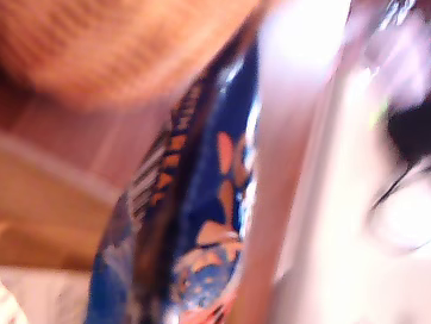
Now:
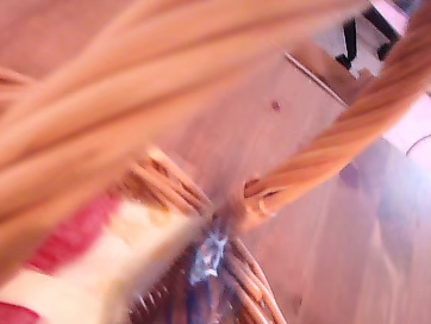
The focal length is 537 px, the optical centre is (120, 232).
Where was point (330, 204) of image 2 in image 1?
out of view
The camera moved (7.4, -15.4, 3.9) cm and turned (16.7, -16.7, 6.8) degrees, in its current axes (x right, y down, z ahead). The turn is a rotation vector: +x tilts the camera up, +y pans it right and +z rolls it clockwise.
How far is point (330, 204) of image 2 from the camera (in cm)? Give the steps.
Same point in image 1: out of view, so can't triangulate
Depth by eye ≈ 45.9 cm
